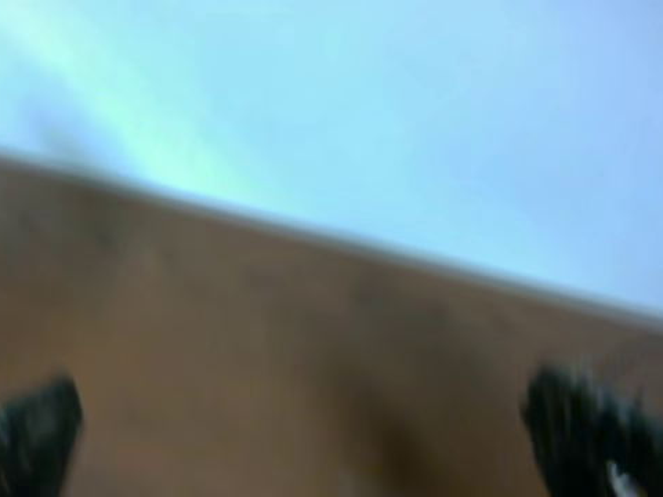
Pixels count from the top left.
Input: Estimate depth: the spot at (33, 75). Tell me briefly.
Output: Roughly 53.6cm.
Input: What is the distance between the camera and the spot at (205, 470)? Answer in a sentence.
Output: It's roughly 37.4cm from the lens.
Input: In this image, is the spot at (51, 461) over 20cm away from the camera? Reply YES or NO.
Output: NO
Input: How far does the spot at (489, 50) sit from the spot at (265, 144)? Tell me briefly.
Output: roughly 26.1cm
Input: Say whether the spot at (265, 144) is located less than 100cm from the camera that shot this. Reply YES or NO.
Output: YES
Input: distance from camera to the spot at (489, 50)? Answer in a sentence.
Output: The spot at (489, 50) sits about 42.7cm away.
